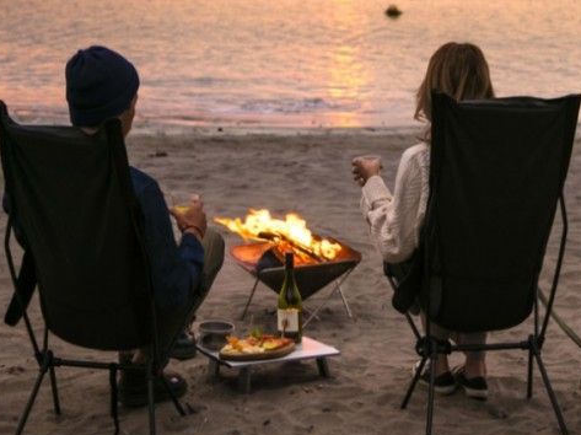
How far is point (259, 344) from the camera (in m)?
5.078
